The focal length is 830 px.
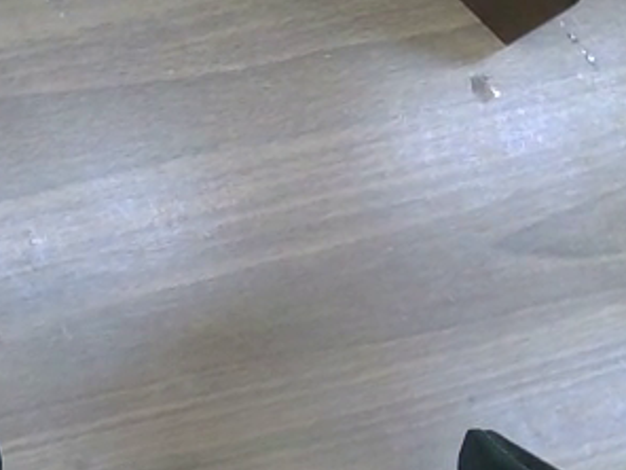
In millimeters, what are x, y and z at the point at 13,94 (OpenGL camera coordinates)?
(-101, 47, -282)

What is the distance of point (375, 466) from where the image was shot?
294 mm

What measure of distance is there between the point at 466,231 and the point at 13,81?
166 mm

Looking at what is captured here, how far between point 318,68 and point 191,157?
0.05 metres

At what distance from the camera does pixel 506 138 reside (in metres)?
0.31

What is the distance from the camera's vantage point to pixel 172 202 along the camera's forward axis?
0.29 m

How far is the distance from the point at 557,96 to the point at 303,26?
9.6cm

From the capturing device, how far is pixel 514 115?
1.021ft

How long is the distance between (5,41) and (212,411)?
5.68 inches

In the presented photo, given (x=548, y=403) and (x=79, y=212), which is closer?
(x=79, y=212)

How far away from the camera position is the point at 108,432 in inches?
11.00

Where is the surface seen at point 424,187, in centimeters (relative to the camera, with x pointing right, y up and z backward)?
(3.9, 1.6, -30.4)

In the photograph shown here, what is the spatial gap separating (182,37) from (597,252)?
6.62 inches

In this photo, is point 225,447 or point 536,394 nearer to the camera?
point 225,447

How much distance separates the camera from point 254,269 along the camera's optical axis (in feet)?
0.96

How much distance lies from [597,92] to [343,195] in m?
0.10

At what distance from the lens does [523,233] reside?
1.014 ft

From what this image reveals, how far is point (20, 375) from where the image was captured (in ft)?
0.91

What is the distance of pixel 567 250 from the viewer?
311mm

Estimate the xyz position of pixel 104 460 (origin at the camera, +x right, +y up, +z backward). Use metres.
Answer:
(-0.073, -0.078, -0.279)

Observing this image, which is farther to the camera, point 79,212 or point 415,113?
point 415,113
